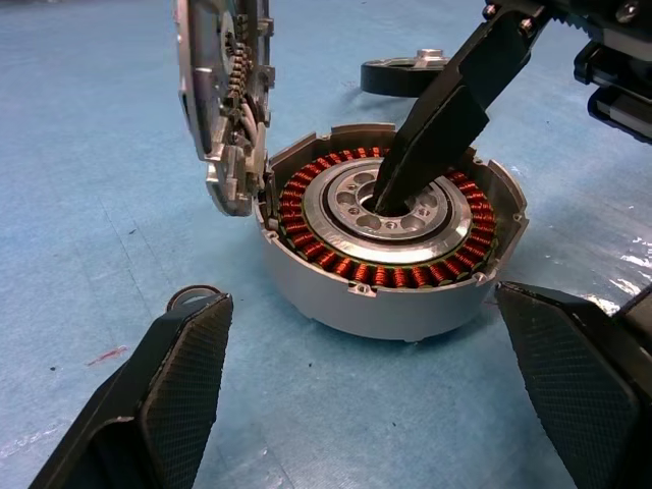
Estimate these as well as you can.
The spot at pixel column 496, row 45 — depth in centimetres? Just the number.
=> 11.8
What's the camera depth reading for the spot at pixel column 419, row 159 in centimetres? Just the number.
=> 12.7
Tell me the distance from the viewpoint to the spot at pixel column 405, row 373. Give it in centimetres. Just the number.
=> 13.1
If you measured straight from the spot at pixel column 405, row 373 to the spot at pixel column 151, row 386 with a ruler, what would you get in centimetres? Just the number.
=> 8.8
